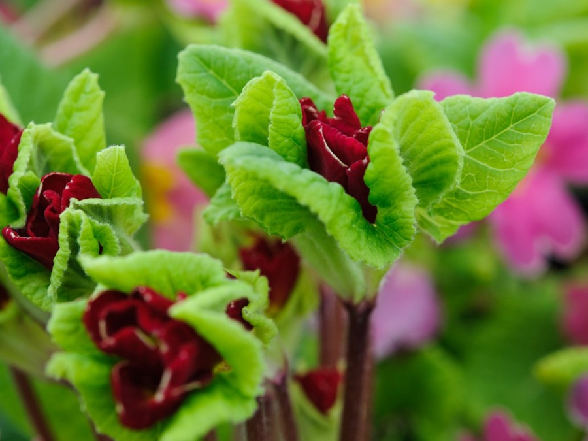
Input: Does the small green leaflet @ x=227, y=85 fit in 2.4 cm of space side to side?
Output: yes
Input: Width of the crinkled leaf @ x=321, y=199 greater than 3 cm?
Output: no
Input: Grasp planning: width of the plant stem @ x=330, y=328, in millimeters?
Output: 4 mm
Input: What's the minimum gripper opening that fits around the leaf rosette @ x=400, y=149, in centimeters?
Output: 3.8 cm
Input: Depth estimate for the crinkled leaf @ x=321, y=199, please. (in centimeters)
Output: 13.7 cm
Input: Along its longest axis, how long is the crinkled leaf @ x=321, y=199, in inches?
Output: 0.9 in
